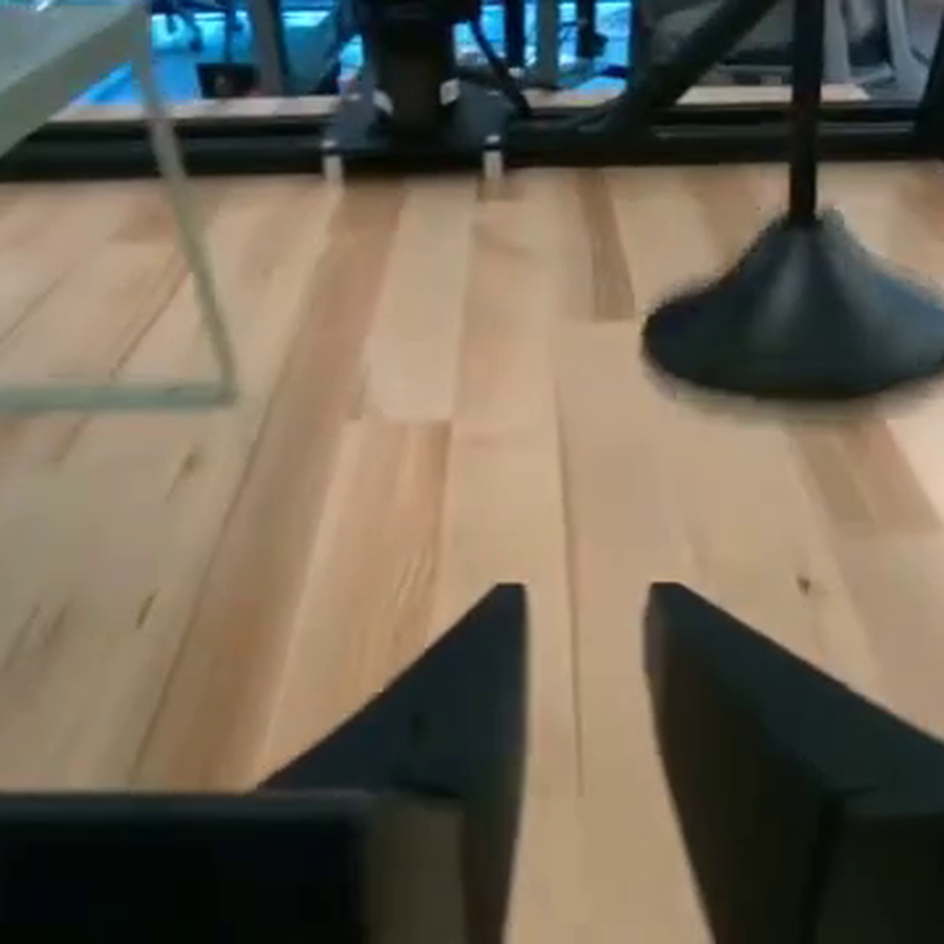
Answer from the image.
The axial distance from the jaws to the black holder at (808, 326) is 27.8cm.
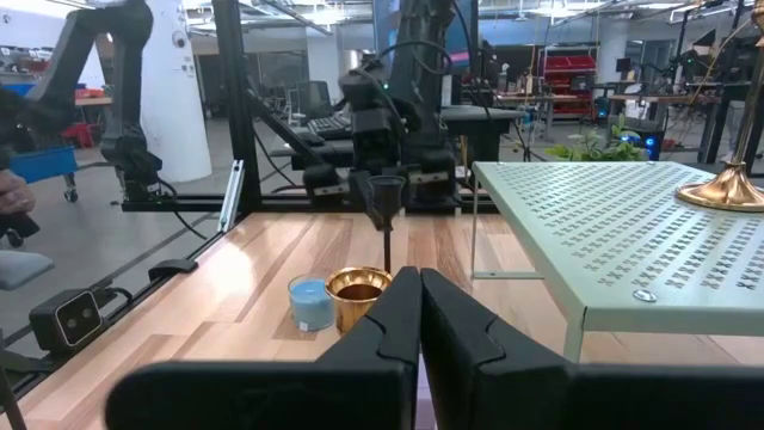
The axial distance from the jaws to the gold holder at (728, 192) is 18.8cm.
